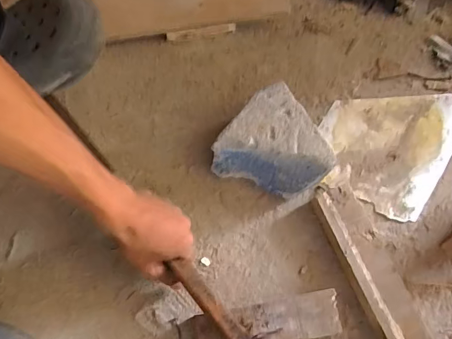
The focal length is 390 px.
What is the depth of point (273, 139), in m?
0.471
